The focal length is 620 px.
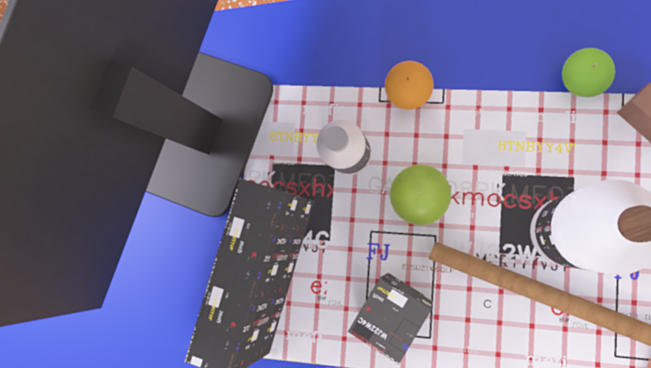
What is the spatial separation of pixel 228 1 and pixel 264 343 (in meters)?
1.08

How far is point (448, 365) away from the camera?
81.5 cm

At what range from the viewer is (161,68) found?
29.04 inches

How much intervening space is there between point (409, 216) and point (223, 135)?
29.6 cm

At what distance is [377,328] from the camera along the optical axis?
72.1 centimetres

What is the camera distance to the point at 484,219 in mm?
824

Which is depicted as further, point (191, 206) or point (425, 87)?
point (191, 206)

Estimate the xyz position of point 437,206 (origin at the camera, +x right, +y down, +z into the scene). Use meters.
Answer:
(0.139, 0.028, 0.774)

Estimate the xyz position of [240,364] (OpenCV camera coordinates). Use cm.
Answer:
(-9.9, 21.0, 72.4)

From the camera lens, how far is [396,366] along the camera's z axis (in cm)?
82.7

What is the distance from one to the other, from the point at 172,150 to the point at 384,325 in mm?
404

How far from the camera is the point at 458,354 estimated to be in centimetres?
81.4

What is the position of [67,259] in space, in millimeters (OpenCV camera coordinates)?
(-286, 84, 688)

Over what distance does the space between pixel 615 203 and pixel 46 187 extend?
1.736 feet

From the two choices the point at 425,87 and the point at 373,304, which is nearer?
the point at 373,304

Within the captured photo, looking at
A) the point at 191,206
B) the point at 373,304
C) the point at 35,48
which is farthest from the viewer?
the point at 191,206

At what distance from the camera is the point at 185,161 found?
89.8cm

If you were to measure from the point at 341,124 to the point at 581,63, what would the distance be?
30.5 centimetres

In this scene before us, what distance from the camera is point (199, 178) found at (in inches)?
35.10

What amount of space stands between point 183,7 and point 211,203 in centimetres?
28.0

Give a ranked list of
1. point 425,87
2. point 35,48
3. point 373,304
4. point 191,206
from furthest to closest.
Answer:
1. point 191,206
2. point 425,87
3. point 373,304
4. point 35,48

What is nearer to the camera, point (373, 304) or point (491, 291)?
point (373, 304)

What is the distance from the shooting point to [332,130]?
0.75 meters
